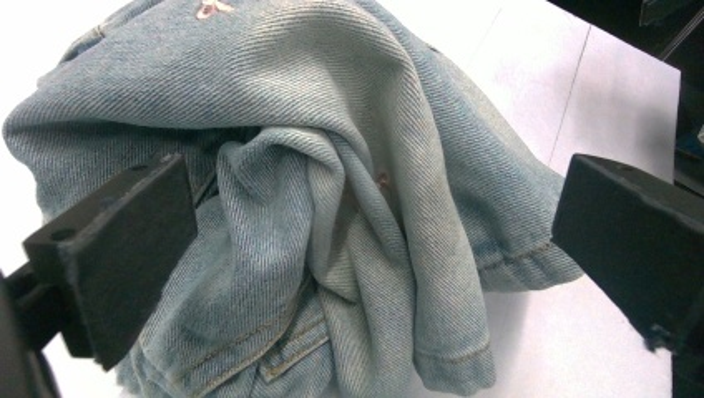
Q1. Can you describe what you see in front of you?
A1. A crumpled light blue denim garment lies in a heap on a white surface. My two dark gripper fingers are visible at the left and right sides of the view. The top right corner beyond the surface is dark.

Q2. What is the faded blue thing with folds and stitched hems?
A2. It is a crumpled denim garment.

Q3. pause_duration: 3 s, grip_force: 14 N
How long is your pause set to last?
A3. 3 seconds

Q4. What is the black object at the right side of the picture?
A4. One of my gripper fingers

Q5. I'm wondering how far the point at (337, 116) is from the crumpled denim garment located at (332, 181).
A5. They're about 0.018 metres apart.

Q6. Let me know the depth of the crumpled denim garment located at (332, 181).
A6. 0.100 metres.

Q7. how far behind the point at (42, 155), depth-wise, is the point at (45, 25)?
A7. The point at (45, 25) is farther by 0.109 metres.

